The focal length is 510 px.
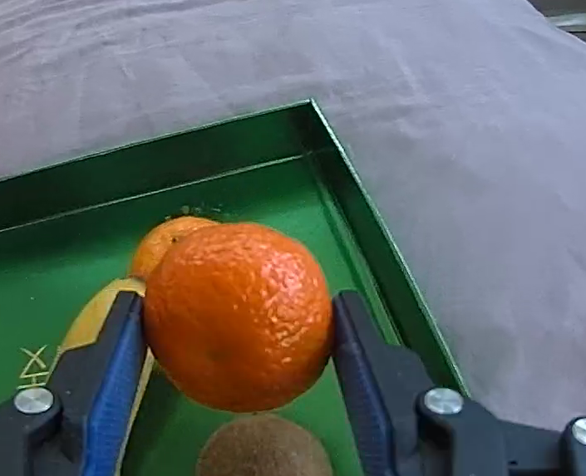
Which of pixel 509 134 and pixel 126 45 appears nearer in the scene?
pixel 509 134

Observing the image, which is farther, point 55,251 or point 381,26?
point 381,26

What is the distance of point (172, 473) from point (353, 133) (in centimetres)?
18.3

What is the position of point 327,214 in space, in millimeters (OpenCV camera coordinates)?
(15, -10, 232)

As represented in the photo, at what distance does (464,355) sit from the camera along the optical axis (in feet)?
0.59

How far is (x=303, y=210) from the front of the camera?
0.773ft

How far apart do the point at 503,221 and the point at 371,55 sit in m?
0.15

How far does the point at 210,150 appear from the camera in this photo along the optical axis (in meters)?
0.24

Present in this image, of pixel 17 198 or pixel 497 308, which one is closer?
pixel 497 308

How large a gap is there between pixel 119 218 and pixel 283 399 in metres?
0.16

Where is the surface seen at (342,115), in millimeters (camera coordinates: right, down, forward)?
(27, -65, 269)

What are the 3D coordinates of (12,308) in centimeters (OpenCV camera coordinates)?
(-12.6, 3.6, 20.8)

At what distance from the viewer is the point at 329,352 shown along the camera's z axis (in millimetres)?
112

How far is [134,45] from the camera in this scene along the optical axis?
0.34m

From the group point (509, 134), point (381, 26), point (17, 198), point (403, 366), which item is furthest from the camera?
point (381, 26)

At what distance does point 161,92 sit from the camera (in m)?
0.30

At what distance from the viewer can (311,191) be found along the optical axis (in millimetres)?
242

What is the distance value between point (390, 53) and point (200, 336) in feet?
0.86

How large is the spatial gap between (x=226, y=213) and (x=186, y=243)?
0.406 feet

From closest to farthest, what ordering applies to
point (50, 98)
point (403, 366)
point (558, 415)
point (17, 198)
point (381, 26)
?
point (403, 366) → point (558, 415) → point (17, 198) → point (50, 98) → point (381, 26)

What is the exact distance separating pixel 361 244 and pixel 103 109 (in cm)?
18.0

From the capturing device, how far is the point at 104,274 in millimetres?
219

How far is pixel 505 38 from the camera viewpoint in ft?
1.10
